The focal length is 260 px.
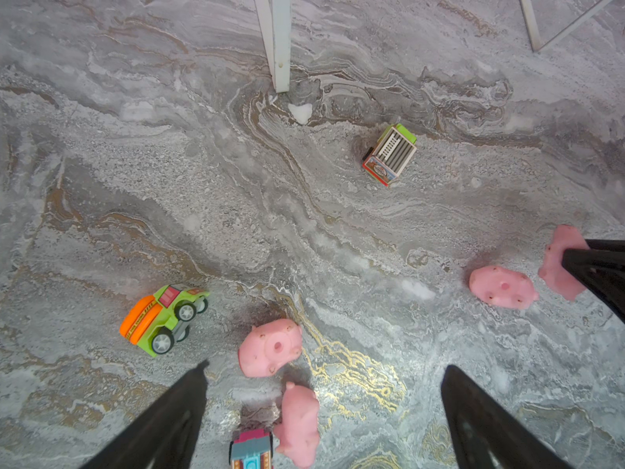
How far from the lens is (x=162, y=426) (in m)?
0.073

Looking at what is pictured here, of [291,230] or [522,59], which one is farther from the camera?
[522,59]

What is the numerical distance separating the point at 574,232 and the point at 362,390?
201 mm

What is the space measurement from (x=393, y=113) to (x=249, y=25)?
0.147 m

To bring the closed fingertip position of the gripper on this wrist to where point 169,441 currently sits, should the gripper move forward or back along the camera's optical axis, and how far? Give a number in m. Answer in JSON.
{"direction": "back", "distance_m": 0.019}

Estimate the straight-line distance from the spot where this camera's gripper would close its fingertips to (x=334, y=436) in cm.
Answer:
15.7

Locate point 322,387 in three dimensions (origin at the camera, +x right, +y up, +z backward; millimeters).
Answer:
(9, -116, -215)

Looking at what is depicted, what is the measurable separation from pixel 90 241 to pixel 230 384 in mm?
144

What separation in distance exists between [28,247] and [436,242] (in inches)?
12.58

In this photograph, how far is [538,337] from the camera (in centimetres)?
24.5

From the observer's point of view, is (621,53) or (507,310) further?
(621,53)

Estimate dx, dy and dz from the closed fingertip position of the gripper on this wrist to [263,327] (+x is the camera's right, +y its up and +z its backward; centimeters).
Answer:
(-3.9, -1.4, -9.6)

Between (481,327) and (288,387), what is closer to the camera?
(288,387)

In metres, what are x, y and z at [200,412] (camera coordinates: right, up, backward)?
(-0.038, -0.058, -0.094)

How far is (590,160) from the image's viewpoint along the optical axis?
26.9 cm

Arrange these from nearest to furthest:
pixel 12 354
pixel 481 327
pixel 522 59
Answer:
pixel 12 354 → pixel 481 327 → pixel 522 59

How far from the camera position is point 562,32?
242mm

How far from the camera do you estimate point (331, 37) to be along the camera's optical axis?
24.0 cm

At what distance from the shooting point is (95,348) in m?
0.197

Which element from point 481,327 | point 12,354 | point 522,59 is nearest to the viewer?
point 12,354

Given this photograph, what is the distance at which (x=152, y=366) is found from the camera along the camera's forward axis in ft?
0.659

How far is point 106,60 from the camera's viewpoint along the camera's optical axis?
8.38 inches

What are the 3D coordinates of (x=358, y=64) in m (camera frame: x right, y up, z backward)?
(0.044, 0.149, -0.242)

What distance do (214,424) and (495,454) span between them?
19.9 centimetres

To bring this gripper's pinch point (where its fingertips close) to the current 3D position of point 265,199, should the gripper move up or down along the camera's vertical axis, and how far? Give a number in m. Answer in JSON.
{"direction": "up", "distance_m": 0.077}

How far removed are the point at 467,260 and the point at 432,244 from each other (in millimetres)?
38

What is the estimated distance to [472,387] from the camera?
0.258 feet
